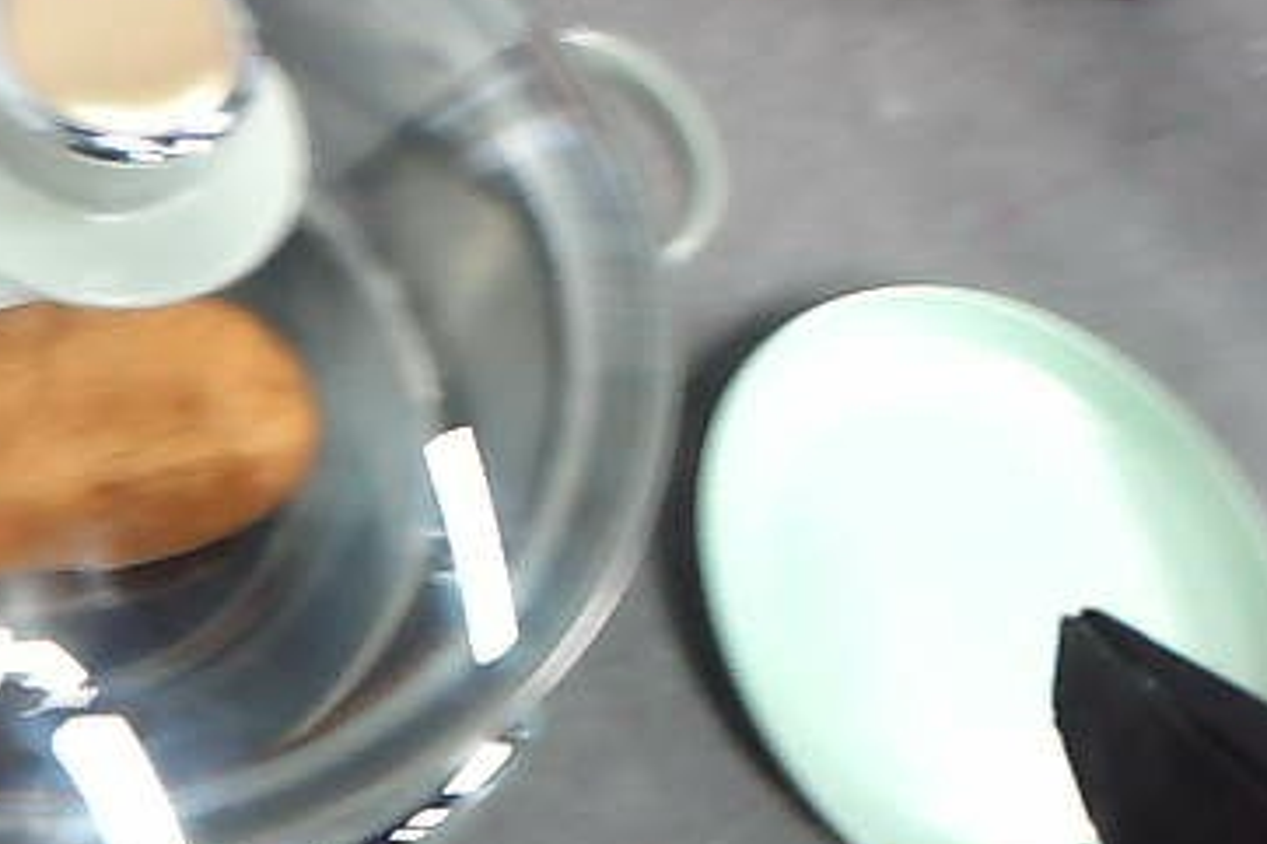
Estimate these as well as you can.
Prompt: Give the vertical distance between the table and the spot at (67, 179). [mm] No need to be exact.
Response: 183

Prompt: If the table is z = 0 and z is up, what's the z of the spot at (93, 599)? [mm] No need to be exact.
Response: 34

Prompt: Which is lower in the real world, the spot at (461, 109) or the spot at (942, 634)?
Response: spot at (942, 634)

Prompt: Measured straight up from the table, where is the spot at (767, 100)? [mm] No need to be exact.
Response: 0

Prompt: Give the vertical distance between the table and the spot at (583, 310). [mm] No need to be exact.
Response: 131

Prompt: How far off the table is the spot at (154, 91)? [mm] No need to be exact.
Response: 197

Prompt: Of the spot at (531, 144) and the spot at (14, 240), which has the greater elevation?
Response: spot at (14, 240)

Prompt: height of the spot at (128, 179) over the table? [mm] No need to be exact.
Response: 187

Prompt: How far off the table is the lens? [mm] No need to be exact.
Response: 409

